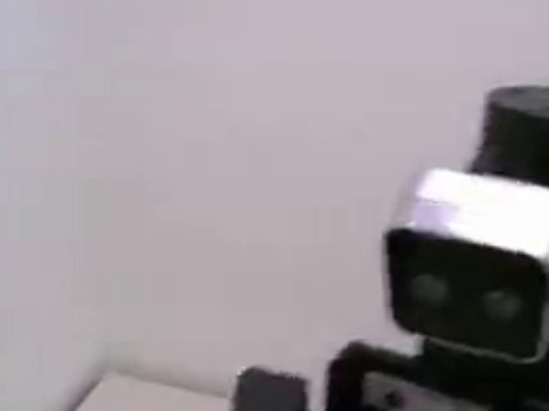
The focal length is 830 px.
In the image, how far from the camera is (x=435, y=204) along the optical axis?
19.2 centimetres

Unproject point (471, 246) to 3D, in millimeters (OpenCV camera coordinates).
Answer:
(45, 9, 184)

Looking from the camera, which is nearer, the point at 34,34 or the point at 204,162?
the point at 34,34

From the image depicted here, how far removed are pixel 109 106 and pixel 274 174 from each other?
200 mm

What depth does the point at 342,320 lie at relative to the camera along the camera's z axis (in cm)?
102.9

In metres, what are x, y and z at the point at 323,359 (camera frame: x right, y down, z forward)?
(0.063, 0.197, 1.051)

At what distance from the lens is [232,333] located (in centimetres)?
107.1

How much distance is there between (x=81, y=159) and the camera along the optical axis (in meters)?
0.946

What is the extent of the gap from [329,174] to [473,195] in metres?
0.784

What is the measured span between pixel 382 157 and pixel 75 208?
0.346 meters

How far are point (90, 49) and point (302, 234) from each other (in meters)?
0.310

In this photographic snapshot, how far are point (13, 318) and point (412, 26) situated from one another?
510 millimetres

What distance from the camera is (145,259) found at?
1.064m

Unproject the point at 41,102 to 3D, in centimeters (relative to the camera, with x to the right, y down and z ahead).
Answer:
(-21.8, -9.6, 84.1)

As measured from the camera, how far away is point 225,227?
3.369 feet

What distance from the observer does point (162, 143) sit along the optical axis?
3.314 feet

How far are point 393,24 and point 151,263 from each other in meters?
0.419

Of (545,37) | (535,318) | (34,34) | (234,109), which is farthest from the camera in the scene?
(234,109)

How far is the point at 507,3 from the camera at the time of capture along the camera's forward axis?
86.8cm

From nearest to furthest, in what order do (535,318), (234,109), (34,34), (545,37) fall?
1. (535,318)
2. (34,34)
3. (545,37)
4. (234,109)

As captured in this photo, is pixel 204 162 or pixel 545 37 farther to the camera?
pixel 204 162

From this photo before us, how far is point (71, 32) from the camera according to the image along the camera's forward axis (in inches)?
34.41
